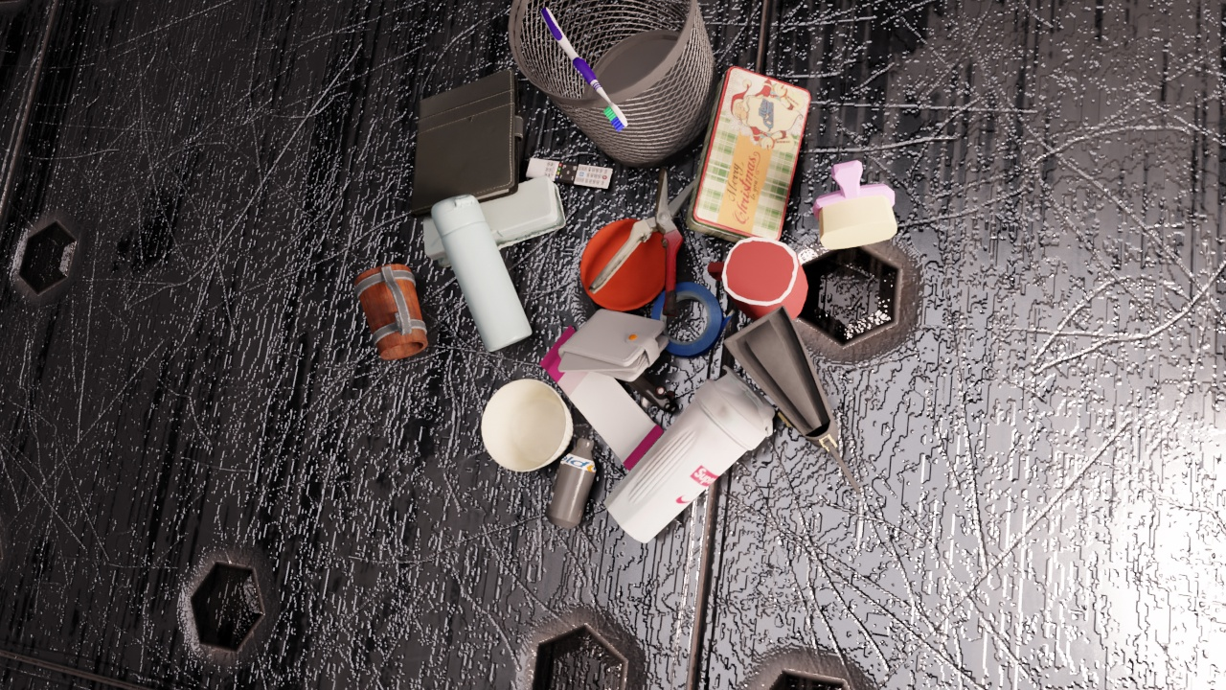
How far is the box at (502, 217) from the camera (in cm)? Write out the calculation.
Opposite edges: (424, 245), (561, 199)
Physical span ≈ 19.9 cm
Span in the image = sqrt((561 - 424)^2 + (245 - 199)^2) = 145 px
Focal length ≈ 880 px
Distance from the camera = focal length * physical span / span in the image = 880 * 19.9 / 145 = 120.8 cm
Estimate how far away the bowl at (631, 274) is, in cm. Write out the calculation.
Opposite edges: (623, 218), (623, 312)
Physical span ≈ 12.0 cm
Span in the image = 312 - 218 = 94 px
Distance from the camera = focal length * physical span / span in the image = 880 * 12.0 / 94 = 112.3 cm
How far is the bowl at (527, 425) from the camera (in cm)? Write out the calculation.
Opposite edges: (525, 378), (525, 472)
Physical span ≈ 11.9 cm
Span in the image = 472 - 378 = 94 px
Distance from the camera = focal length * physical span / span in the image = 880 * 11.9 / 94 = 111.4 cm
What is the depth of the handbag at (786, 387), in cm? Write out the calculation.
Opposite edges: (763, 316), (858, 493)
Physical span ≈ 21.8 cm
Span in the image = sqrt((858 - 763)^2 + (493 - 316)^2) = 201 px
Distance from the camera = focal length * physical span / span in the image = 880 * 21.8 / 201 = 95.4 cm
